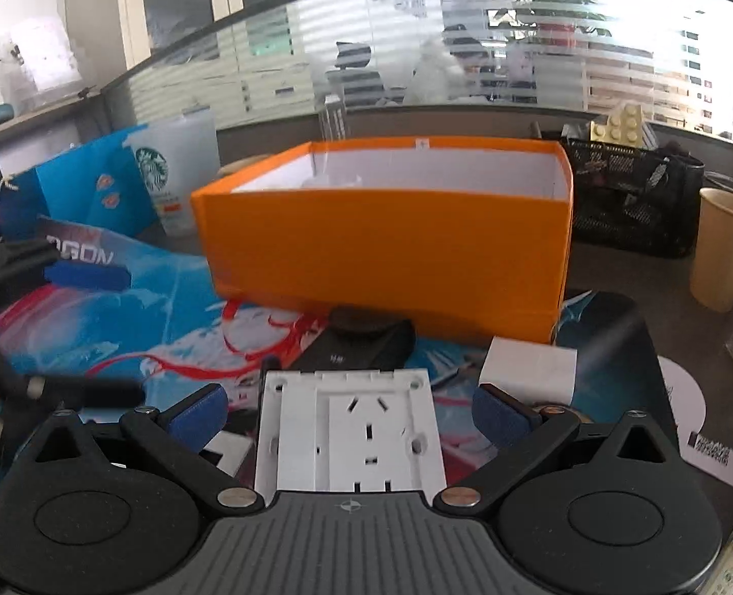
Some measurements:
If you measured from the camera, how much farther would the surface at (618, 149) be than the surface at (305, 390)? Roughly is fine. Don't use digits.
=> Fifteen centimetres.
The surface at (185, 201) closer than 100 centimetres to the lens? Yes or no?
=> Yes.
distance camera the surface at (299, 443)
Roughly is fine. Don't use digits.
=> Fifteen centimetres.
